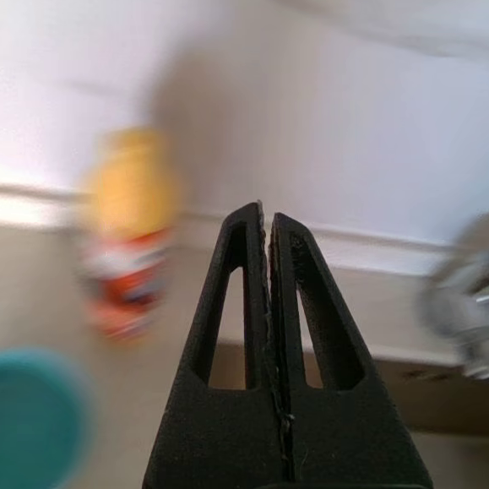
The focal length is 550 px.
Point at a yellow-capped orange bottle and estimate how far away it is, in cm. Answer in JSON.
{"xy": [133, 203], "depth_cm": 30.9}
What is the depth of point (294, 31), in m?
0.347
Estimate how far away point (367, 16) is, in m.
0.335
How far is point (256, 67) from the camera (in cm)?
37.0
